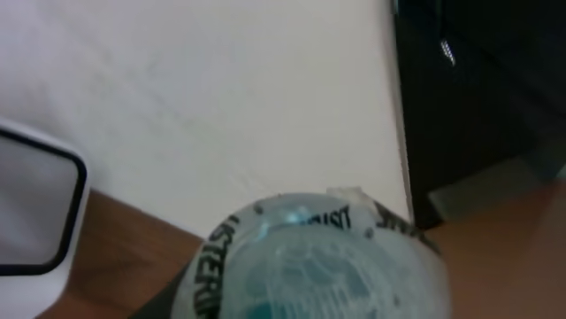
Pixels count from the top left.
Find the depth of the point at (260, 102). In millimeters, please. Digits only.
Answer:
277
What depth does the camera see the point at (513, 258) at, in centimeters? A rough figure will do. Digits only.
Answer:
69
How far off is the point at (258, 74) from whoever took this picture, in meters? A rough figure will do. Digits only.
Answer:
0.25
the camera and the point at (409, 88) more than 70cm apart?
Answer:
No
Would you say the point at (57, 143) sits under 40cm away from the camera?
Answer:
Yes
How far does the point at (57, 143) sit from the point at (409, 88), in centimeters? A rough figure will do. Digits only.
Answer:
36
